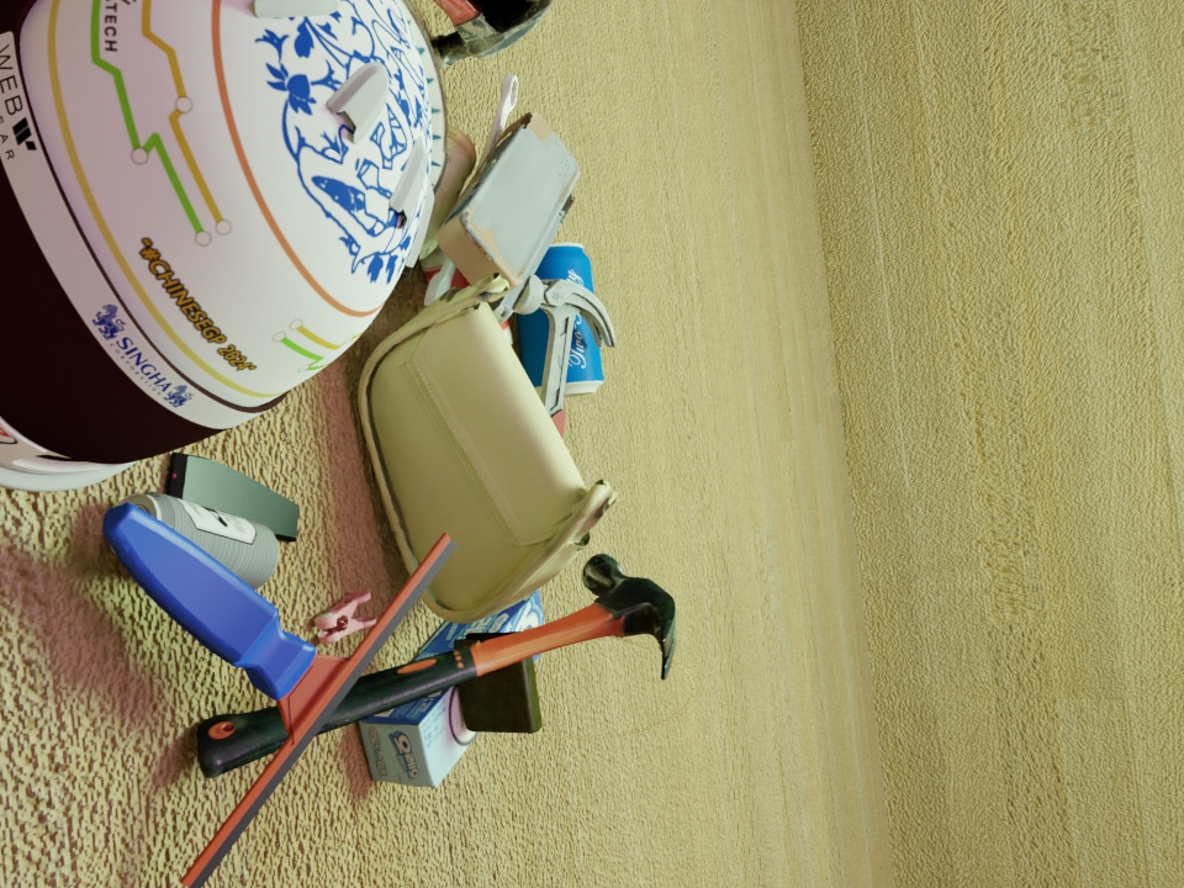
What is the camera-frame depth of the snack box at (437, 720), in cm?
91.1
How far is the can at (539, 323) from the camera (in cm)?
112.3
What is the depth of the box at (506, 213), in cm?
94.8
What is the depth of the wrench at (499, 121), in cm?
96.0
